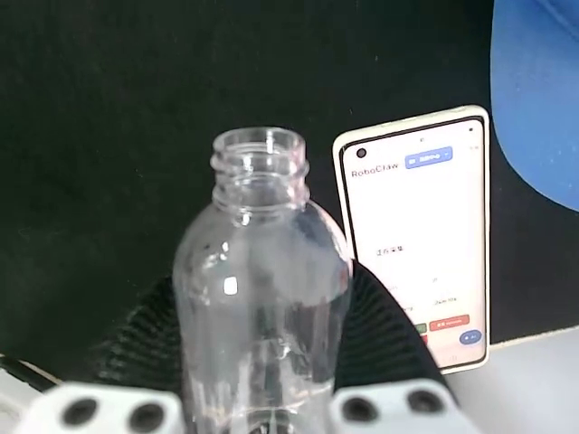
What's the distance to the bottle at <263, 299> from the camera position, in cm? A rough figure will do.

10 cm

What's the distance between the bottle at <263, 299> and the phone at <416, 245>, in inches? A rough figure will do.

6 in

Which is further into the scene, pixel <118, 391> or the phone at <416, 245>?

the phone at <416, 245>

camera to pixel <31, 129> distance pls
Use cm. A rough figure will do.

19 cm

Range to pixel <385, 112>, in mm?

200 mm

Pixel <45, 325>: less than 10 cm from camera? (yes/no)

no

